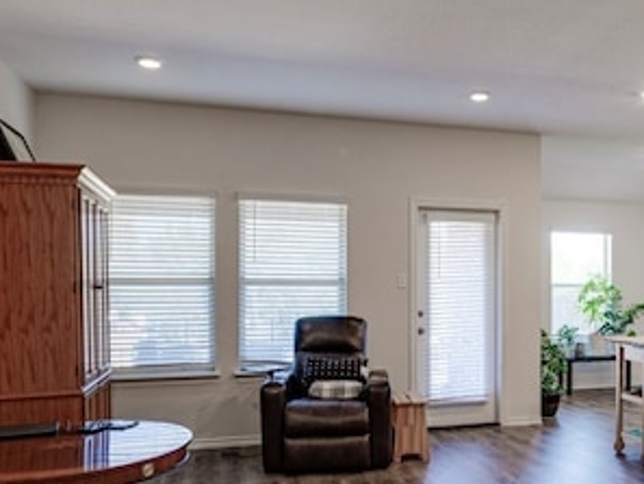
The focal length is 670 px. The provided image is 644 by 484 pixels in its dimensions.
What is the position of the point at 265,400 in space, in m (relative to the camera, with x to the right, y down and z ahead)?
(-0.37, 1.11, 4.73)

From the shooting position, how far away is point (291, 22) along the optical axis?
12.3ft

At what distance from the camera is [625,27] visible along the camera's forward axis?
137 inches

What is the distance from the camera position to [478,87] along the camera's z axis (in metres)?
4.67

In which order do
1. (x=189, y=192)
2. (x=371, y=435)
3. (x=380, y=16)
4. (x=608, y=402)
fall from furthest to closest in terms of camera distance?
(x=608, y=402), (x=189, y=192), (x=371, y=435), (x=380, y=16)

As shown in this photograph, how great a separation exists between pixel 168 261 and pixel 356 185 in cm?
164

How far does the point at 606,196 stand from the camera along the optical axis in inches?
317

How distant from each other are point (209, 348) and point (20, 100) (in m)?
2.21

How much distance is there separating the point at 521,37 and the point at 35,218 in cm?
287

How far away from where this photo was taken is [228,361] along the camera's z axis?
556 centimetres

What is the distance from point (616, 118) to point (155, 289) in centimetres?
400

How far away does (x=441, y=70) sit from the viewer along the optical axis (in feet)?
14.3

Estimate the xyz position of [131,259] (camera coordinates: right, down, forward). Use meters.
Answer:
(-1.43, 0.15, 5.53)

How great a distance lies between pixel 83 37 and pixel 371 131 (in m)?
2.41

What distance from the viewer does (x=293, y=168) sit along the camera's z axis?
18.8 feet

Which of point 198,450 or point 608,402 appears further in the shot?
point 608,402

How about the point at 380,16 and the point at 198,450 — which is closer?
the point at 380,16

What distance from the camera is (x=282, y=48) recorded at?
4.16m

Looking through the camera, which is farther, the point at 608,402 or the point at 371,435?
the point at 608,402

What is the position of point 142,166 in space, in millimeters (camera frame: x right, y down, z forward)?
(-1346, -573, 5568)

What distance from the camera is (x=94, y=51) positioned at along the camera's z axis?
446 centimetres

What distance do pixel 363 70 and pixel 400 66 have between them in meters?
0.26

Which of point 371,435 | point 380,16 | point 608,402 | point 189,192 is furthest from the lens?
point 608,402
